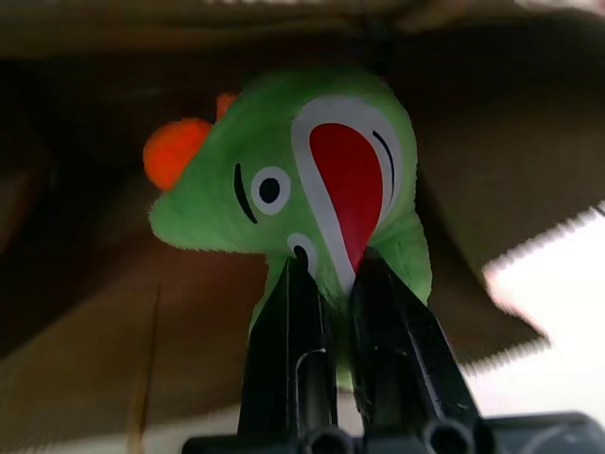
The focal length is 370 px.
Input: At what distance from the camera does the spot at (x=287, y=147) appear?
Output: Looks like 7.8 cm.
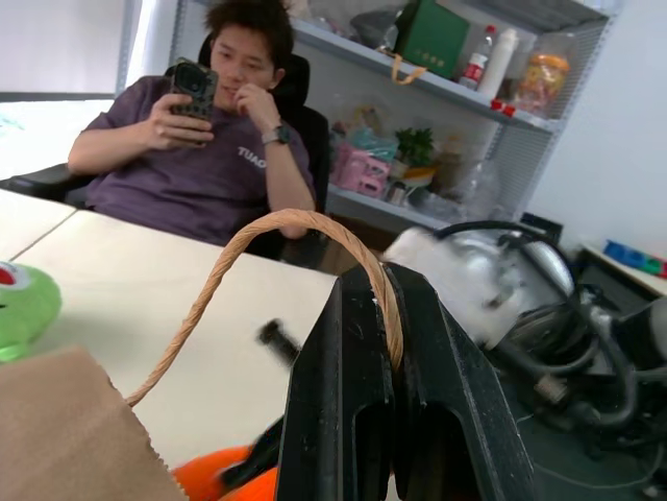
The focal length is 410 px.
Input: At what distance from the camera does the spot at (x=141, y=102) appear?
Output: Looks like 94.6 cm.
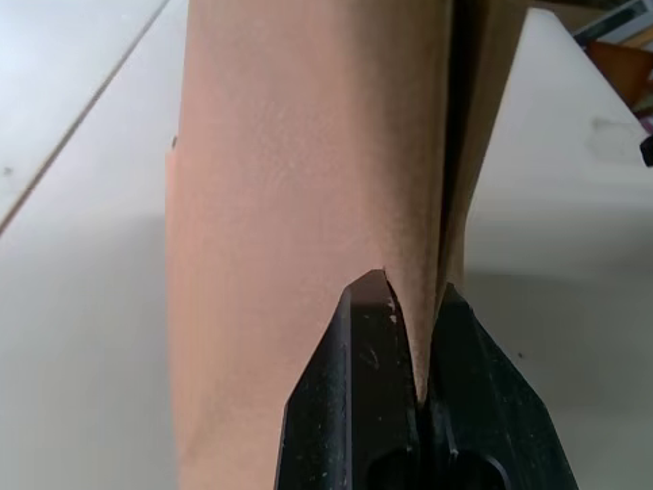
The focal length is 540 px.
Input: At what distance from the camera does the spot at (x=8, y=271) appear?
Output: Looks like 22.5 cm.
